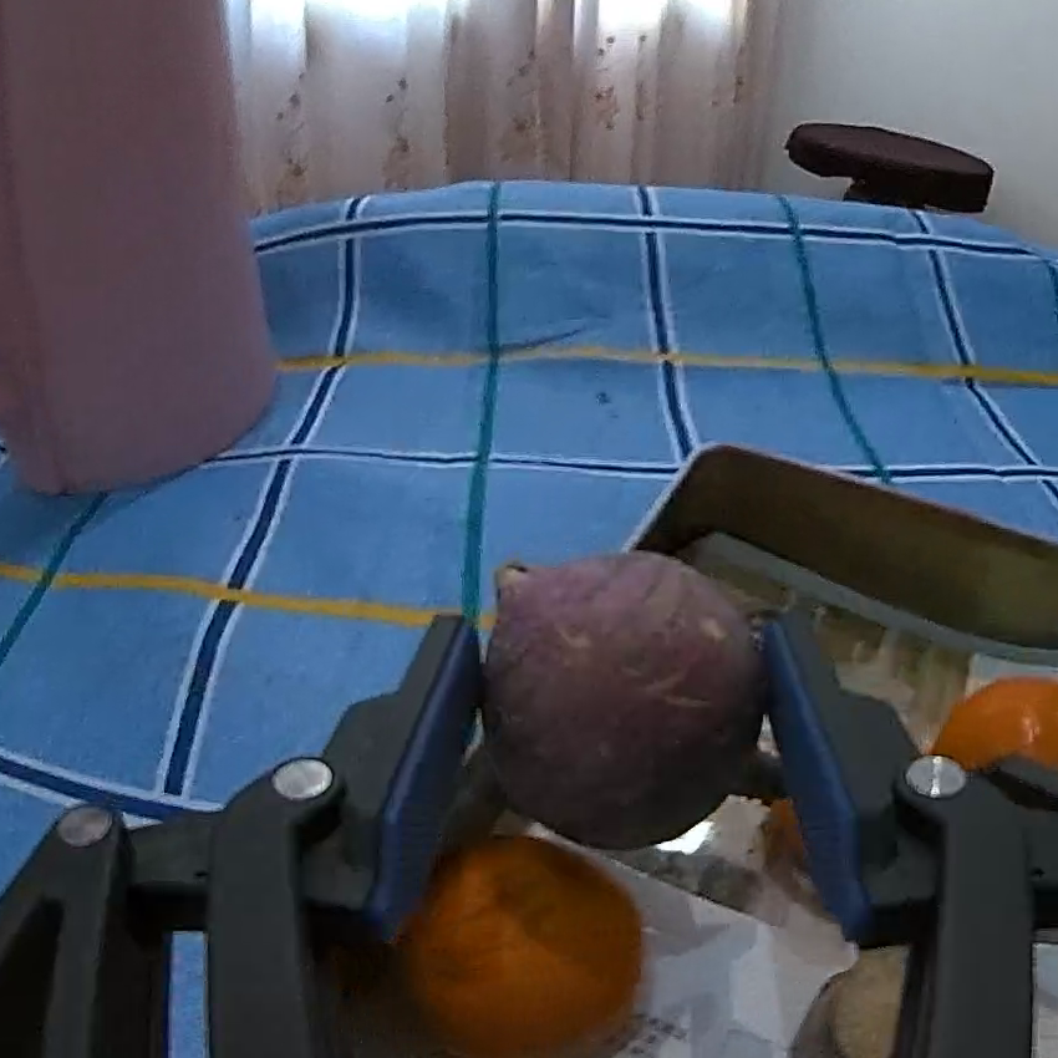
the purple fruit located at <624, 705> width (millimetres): 41
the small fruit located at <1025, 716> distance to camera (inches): 4
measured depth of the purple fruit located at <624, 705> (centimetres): 10
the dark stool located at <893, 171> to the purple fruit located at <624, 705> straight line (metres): 2.05
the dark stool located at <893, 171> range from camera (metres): 1.86
